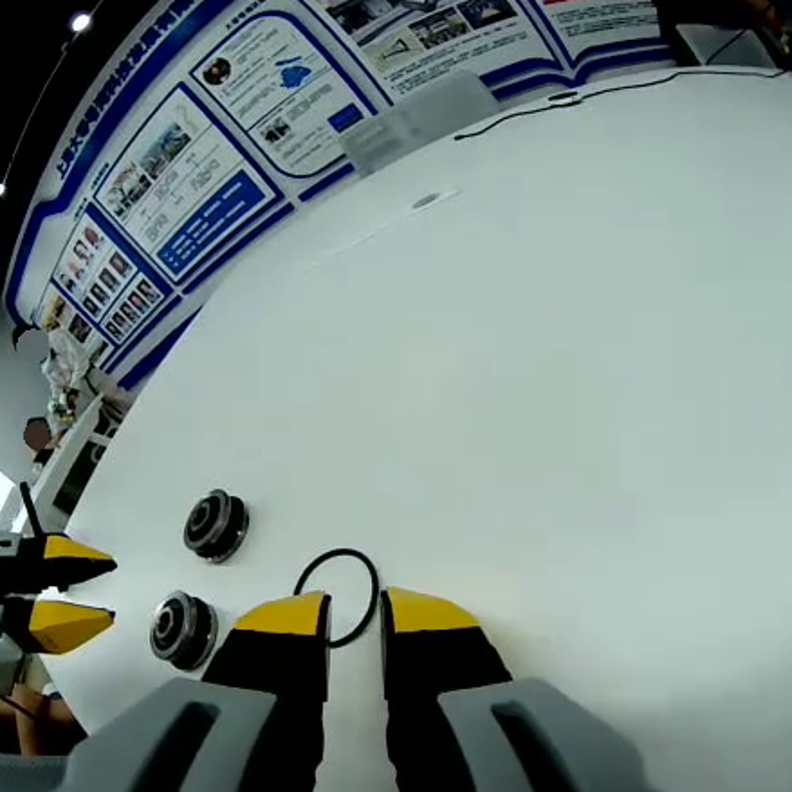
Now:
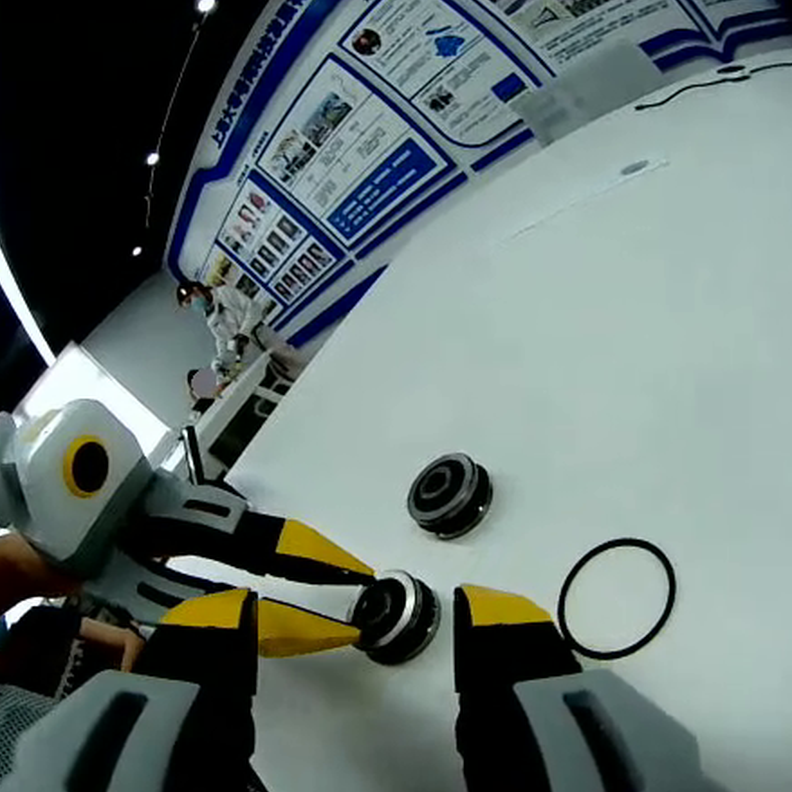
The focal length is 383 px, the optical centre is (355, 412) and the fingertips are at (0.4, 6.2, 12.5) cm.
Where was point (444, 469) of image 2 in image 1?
[206, 504]
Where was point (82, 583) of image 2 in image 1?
out of view
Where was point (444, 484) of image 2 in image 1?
[206, 516]
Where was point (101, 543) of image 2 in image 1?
out of view
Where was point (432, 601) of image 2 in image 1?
[207, 613]
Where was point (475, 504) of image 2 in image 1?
[232, 530]
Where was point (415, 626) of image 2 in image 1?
[194, 635]
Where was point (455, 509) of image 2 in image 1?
[214, 536]
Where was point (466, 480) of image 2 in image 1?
[221, 511]
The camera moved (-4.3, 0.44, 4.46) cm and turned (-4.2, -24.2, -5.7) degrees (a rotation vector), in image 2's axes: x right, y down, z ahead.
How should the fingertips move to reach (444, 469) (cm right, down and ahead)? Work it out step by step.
Match in image 1: (206, 504)
Lens distortion: too large to triangulate
Estimated depth ≈ 18.8 cm
Right of the camera ≈ 4.5 cm
Down from the camera ≈ 2.9 cm
From the fingertips = (right, down, depth) − fingertips = (4.5, 2.9, 18.8) − (0.4, 6.2, 12.5) = (4.1, -3.3, 6.3) cm
Between the fingers? no
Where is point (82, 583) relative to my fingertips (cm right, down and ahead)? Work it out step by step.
Match in image 1: out of view, so can't triangulate
Estimated depth ≈ 13.5 cm
Right of the camera ≈ -13.1 cm
Down from the camera ≈ 8.2 cm
From the fingertips = (right, down, depth) − fingertips = (-13.1, 8.2, 13.5) − (0.4, 6.2, 12.5) = (-13.5, 2.0, 1.0) cm
Between the fingers? no
